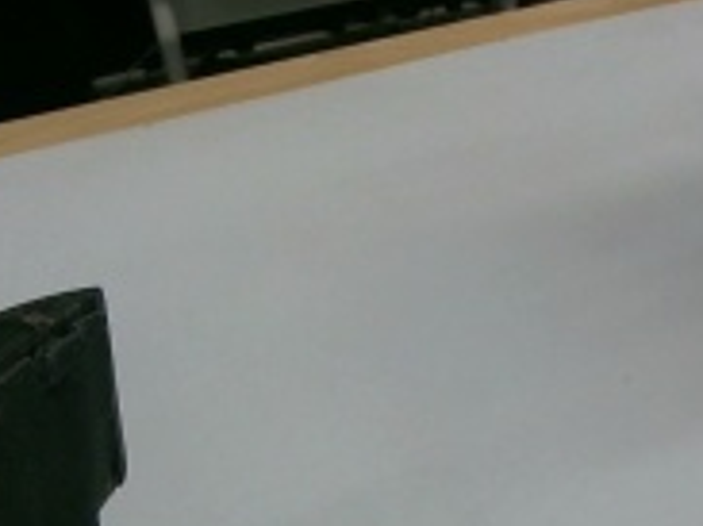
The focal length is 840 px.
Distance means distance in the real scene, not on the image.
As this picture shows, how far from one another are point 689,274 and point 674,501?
0.100 meters

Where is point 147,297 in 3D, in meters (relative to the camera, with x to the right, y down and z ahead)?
(-0.070, 0.012, 0.299)

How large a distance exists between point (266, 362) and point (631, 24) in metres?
0.335

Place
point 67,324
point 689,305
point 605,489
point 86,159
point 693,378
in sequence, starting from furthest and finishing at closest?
point 86,159 > point 689,305 > point 693,378 > point 605,489 > point 67,324

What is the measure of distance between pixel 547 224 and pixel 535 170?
4.4 centimetres

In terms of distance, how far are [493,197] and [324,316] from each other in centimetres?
9.3

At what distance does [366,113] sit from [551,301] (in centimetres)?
17.2

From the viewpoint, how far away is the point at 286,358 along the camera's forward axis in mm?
263

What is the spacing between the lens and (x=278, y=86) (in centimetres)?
50.1

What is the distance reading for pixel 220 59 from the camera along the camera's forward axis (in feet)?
7.270

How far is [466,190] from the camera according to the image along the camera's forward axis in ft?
1.108

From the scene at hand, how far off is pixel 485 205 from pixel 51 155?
0.208m

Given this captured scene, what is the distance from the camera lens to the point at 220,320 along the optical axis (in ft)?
0.929

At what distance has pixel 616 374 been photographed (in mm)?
238

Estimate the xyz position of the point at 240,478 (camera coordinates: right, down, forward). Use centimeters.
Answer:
(-2.9, 5.7, 22.5)

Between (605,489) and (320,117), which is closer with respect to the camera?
(605,489)

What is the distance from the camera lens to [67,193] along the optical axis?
1.221 feet

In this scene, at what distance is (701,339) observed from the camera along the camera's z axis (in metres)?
0.246

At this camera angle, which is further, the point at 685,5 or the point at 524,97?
the point at 685,5

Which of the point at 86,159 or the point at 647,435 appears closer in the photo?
the point at 647,435

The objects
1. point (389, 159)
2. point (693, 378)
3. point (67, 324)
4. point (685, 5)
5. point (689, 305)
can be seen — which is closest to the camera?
point (67, 324)

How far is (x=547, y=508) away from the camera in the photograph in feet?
0.662

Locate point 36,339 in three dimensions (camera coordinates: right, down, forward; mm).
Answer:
(-29, 7, 81)
